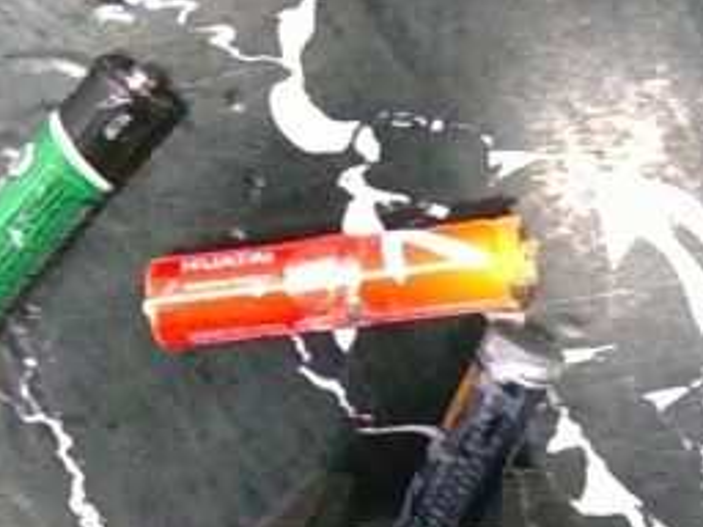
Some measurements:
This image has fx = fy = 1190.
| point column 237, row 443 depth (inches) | 5.9 |
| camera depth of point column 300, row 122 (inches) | 5.4 |
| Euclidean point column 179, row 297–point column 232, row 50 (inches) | 1.1 |
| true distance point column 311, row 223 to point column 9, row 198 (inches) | 1.3 |
